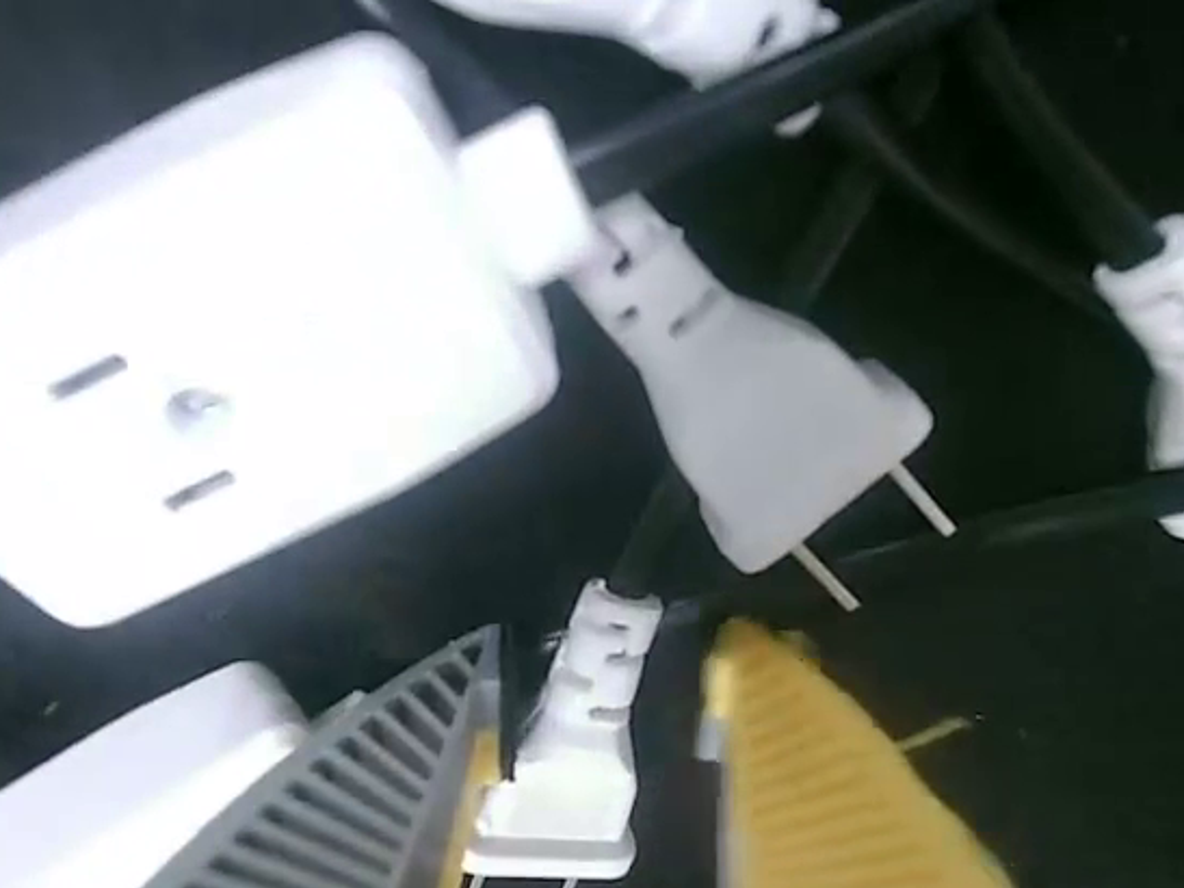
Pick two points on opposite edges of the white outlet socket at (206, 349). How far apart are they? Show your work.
Real size ≈ 3.3 cm
Opposite edges: (106, 149), (299, 534)
Apparent size = √((299 − 106)² + (534 − 149)²) = 431 px
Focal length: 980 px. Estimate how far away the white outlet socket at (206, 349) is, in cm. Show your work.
Distance from the camera = focal length × real size ÷ apparent size = 980 × 3.3 ÷ 431 = 7.5 cm
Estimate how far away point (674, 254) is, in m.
0.09
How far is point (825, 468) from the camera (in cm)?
9.6
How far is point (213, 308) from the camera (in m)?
0.07
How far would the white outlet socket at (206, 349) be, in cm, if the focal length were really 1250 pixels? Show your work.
Distance from the camera = focal length × real size ÷ apparent size = 1250 × 3.3 ÷ 431 = 9.6 cm
